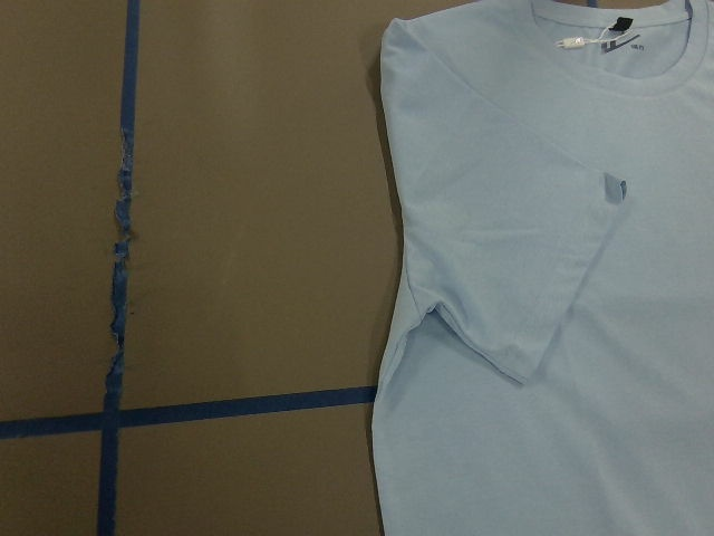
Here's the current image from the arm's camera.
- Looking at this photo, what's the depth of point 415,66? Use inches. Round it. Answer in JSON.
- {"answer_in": 17}
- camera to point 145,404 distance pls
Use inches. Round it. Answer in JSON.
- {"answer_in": 12}
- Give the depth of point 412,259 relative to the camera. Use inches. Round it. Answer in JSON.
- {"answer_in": 14}
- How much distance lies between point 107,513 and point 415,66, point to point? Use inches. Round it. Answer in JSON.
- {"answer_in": 15}
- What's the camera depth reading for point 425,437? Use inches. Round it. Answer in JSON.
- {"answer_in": 13}
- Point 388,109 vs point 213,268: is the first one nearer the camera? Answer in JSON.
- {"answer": false}
